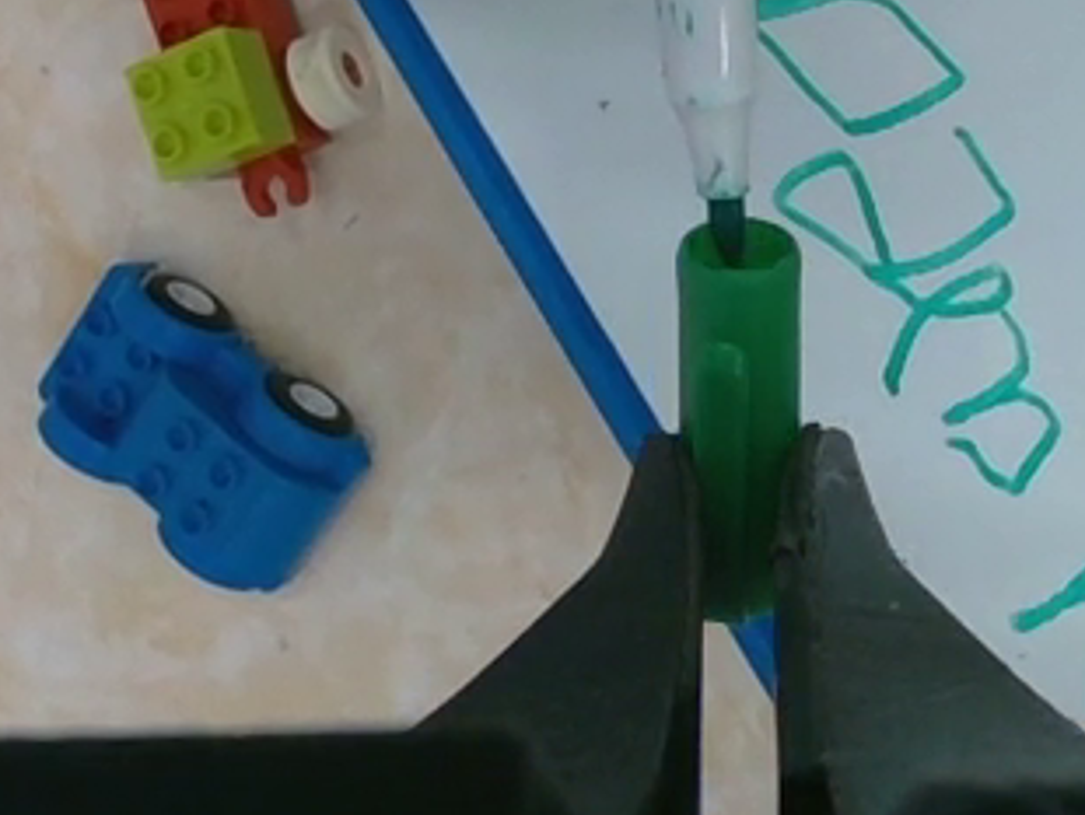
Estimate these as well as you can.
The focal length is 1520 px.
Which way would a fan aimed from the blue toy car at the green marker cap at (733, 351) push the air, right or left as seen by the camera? right
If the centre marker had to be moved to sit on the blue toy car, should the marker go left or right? left
